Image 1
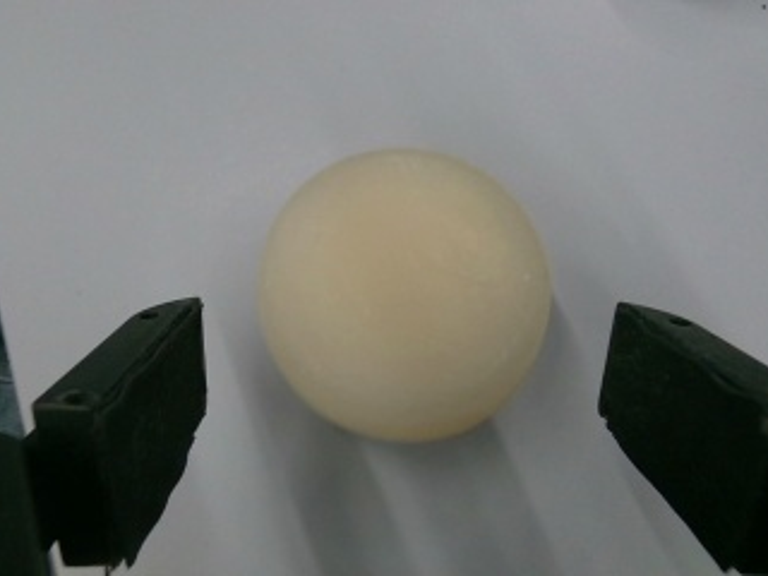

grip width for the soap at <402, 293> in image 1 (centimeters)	6
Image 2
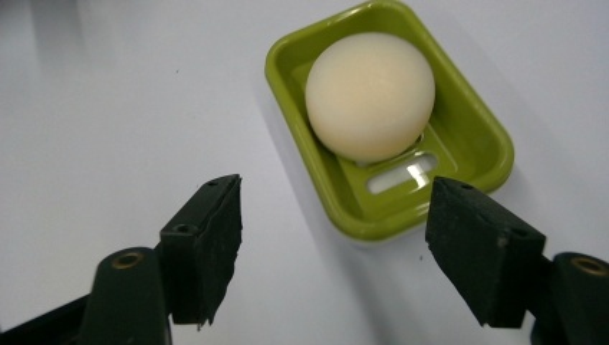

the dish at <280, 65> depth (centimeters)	19
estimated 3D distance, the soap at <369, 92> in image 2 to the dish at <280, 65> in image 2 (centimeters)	6
